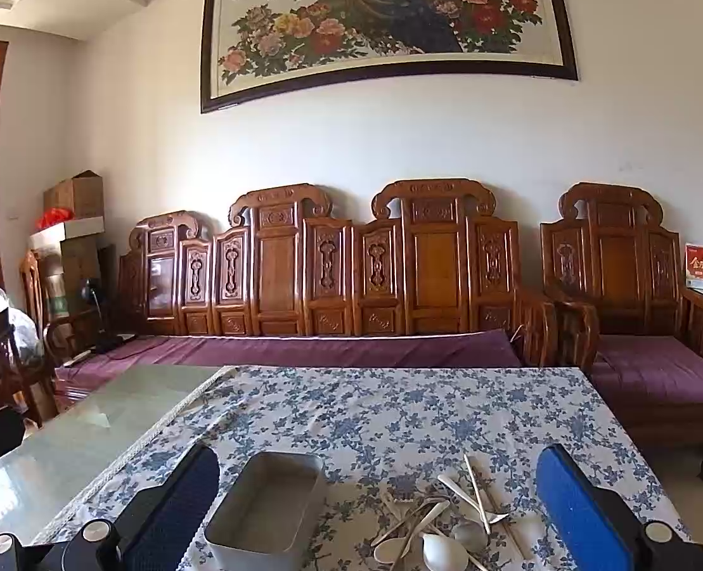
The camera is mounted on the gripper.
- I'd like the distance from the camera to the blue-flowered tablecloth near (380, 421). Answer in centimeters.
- Looks like 74.6 centimeters.
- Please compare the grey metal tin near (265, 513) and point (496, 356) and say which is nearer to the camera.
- The grey metal tin near (265, 513) is the nearer one.
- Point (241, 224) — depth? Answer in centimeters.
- Roughly 184.9 centimeters from the viewpoint.
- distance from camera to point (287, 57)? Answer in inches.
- The depth is 66.0 inches.
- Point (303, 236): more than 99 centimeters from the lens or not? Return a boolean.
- true
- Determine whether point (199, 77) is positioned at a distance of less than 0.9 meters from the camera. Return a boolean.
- false
